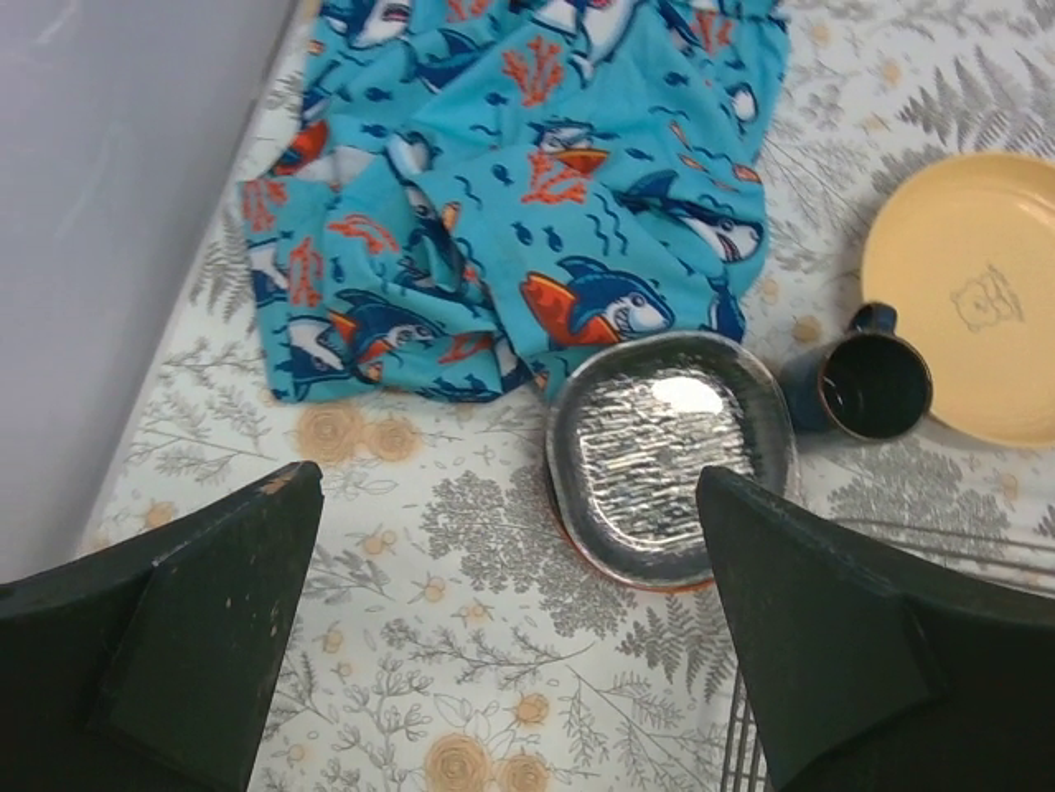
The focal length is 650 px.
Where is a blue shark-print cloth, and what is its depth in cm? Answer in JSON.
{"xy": [515, 188], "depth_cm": 36.4}
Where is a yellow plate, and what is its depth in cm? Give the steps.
Pixel: (961, 243)
Edge pixels: (958, 157), (958, 429)
Size in pixels = 429 - 157 = 272 px
Physical size ≈ 18.7 cm
Depth = focal length × physical size / size in pixels = 650 × 18.7 / 272 = 44.7 cm
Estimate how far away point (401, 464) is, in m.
0.413
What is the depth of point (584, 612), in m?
0.402
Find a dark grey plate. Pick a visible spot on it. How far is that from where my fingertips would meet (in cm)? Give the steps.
Where the fingertips would meet: at (508, 480), depth ≈ 14.9 cm
Dark grey plate: at (656, 408), depth ≈ 39.4 cm
Forward = object depth - fingertip depth = 39.4 - 14.9 = 24.5 cm
Right of the fingertips ≈ 8.8 cm
Down from the fingertips ≈ -1.4 cm
Total distance = √(forward² + right² + down²) = √(24.5² + 8.8² + (-1.4)²) = 26.1 cm
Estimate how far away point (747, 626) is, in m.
0.119
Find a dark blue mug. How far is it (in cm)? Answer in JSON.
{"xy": [862, 386], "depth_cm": 39.7}
